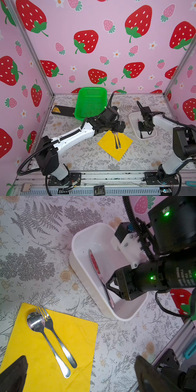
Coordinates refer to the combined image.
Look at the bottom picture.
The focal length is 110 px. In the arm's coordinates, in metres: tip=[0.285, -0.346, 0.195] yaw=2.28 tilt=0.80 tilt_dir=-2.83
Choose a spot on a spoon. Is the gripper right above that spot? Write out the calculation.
Spoon: pixel (35, 322)
Going straight down, the gripper lands at: (51, 341)
Offset right in the picture: about -0.038 m
Offset up in the picture: about 0.040 m
Picture right, in the arm's axes = (cos(yaw), sin(yaw)) = (cos(2.28), sin(2.28)) = (-0.651, 0.759)
Picture up, in the arm's axes = (-sin(yaw), cos(yaw)) = (-0.759, -0.651)
Move = offset right * picture right + offset up * picture up = -0.038 * (-0.651, 0.759) + 0.040 * (-0.759, -0.651) = (-0.006, -0.055) m
New position = tip + move = (0.285, -0.346) + (-0.006, -0.055) = (0.279, -0.401) m
Distance to move = sqrt((-0.006)^2 + (-0.055)^2) = 0.055 m
Lined up (within 0.02 m)? 0.055 >= 0.02, so no
